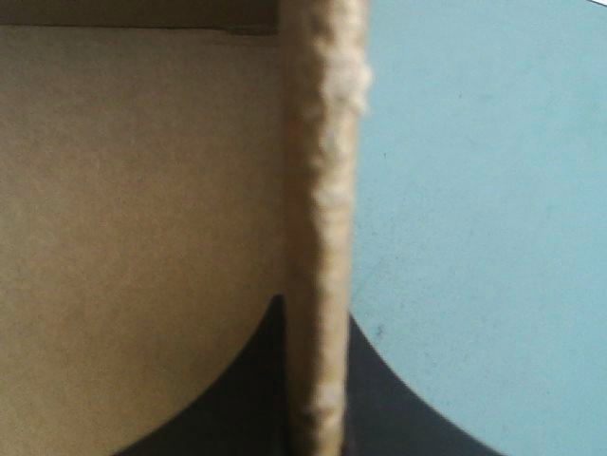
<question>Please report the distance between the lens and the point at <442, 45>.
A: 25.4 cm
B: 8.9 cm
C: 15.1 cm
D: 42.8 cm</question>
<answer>D</answer>
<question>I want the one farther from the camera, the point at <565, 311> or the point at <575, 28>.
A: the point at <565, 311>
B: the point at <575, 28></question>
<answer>B</answer>
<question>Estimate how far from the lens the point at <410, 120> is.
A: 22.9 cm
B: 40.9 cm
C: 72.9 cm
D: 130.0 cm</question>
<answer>B</answer>
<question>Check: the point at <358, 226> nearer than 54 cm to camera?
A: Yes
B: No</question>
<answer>A</answer>
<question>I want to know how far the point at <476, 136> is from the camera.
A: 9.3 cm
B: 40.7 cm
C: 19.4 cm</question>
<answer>B</answer>
